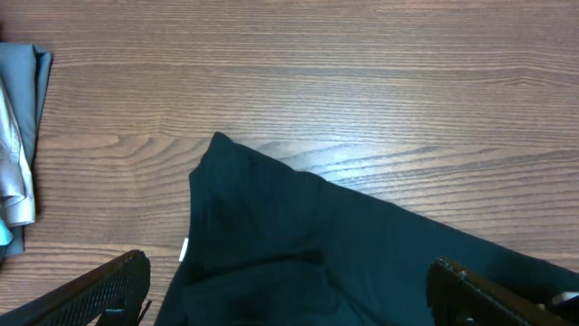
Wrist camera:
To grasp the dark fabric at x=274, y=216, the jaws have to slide left.
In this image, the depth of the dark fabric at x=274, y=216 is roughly 31.8 cm.
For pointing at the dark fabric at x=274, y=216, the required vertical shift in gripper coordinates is down.
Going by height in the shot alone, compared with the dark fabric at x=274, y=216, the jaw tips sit lower.
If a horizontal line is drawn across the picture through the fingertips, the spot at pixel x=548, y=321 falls below it.
